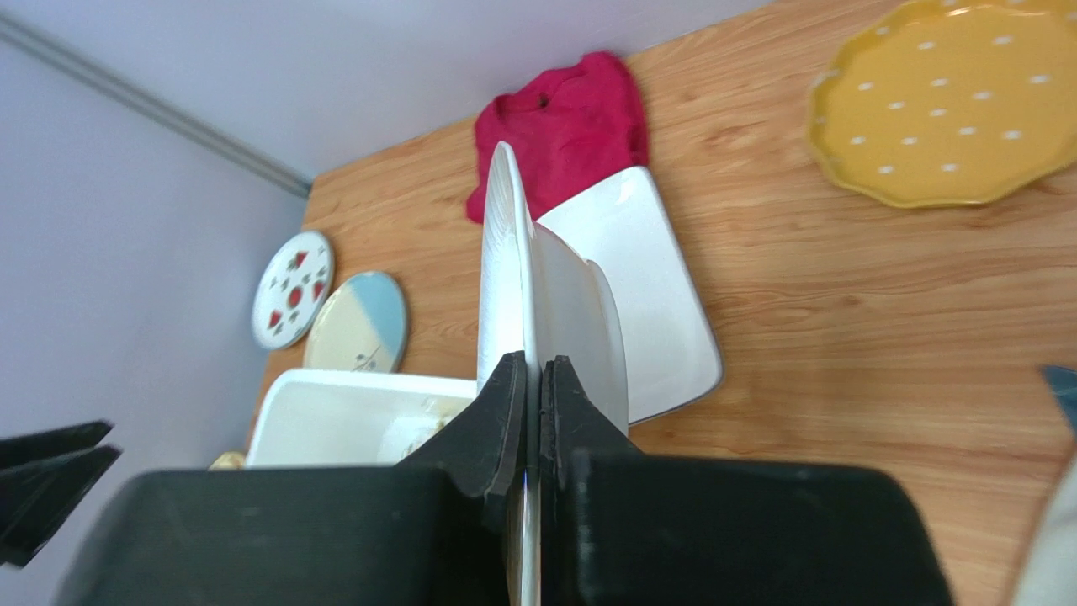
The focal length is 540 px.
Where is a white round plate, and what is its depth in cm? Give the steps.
Location: (297, 279)
Opposite edges: (264, 347), (320, 234)
Size in the image = sqrt((320 - 264)^2 + (347 - 234)^2) = 126 px
Real size: about 20.7 cm
Depth = focal length * real size / size in the image = 540 * 20.7 / 126 = 88.7 cm
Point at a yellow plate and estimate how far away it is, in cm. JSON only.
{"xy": [944, 114], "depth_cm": 42.2}
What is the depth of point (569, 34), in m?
0.627
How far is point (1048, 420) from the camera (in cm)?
34.1
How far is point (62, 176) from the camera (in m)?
0.739
